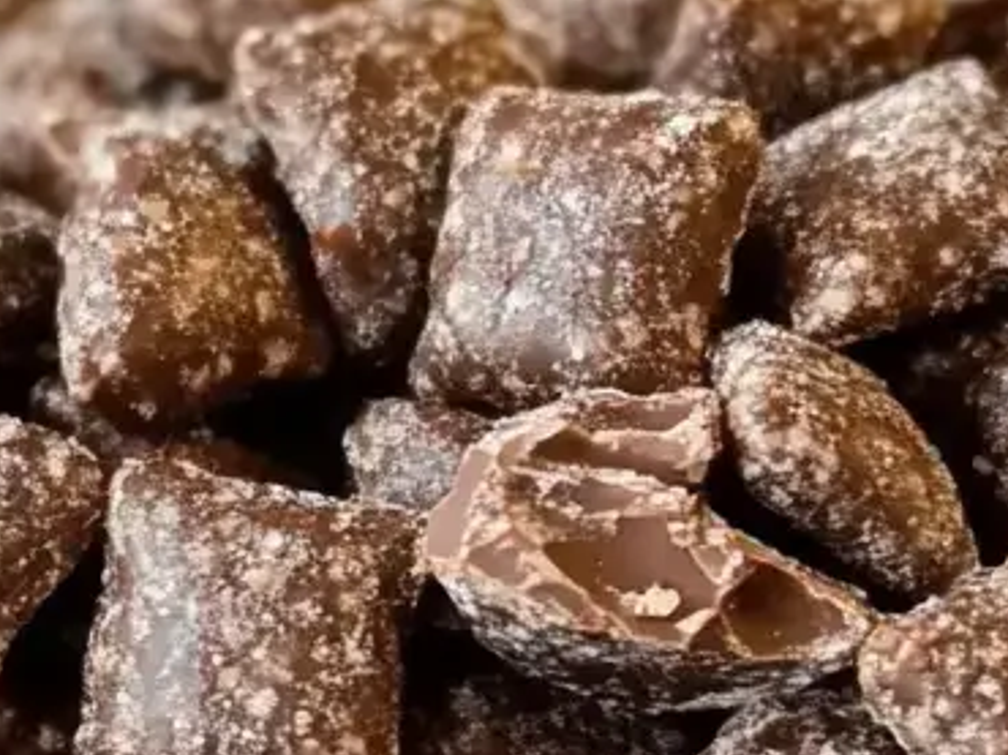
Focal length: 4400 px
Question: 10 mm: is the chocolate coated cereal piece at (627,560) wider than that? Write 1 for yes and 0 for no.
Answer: 1

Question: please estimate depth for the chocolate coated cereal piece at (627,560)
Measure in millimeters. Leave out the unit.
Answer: 250

